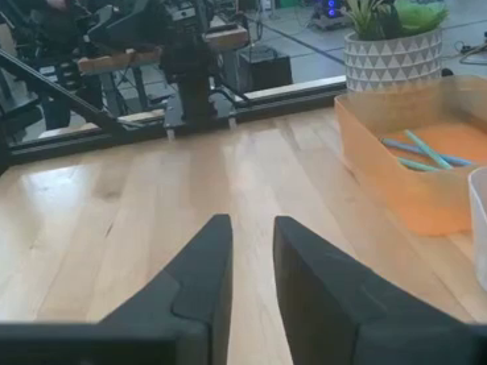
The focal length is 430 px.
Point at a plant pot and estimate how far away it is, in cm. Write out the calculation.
Position in the image: (400, 59)
Edges: (345, 62), (439, 57)
Size in pixels = sqrt((439 - 345)^2 + (62 - 57)^2) = 94 px
Actual size ≈ 12.8 cm
Distance from the camera = focal length * actual size / size in pixels = 430 * 12.8 / 94 = 58.6 cm
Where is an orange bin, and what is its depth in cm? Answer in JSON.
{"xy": [479, 121], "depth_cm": 56.4}
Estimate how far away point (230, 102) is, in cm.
79.4
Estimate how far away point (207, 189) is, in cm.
55.3
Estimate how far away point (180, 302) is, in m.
0.06
